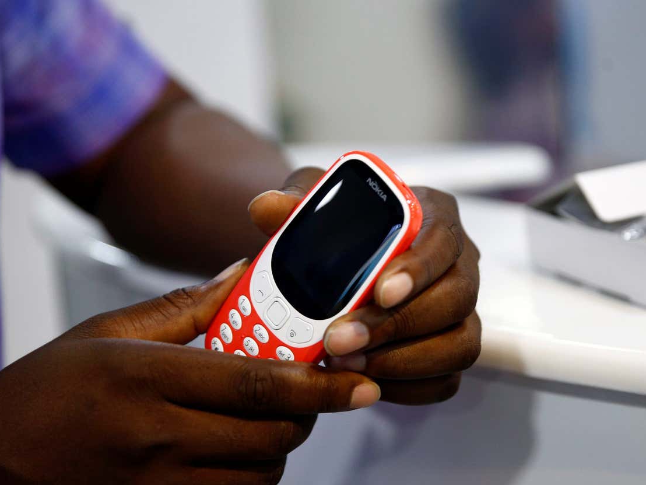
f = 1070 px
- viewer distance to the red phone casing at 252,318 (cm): 44.9
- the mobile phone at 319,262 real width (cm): 4.6
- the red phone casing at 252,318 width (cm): 5.2
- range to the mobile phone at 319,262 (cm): 43.9
